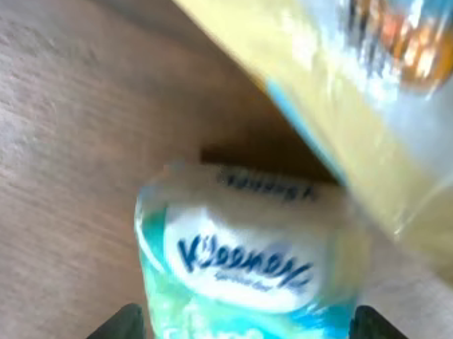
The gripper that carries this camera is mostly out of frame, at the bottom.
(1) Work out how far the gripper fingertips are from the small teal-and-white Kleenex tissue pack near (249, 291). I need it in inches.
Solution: 0.4 in.
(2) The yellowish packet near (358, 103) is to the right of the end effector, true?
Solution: Yep.
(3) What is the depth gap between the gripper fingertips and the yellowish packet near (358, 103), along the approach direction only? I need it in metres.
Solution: 0.021 m.
